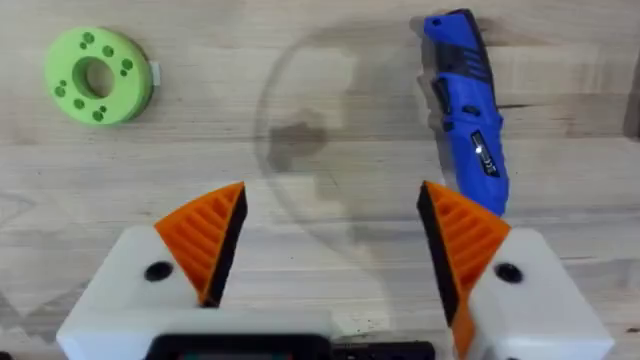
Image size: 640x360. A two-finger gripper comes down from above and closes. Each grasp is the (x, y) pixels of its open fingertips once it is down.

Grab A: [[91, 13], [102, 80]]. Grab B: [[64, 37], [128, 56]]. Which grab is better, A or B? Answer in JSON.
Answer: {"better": "A", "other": "finger_hits_object"}

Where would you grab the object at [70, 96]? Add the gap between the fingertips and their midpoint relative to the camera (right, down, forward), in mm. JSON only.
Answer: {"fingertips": [[96, 17], [103, 75]], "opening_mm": 51, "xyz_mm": [-210, -119, 342]}

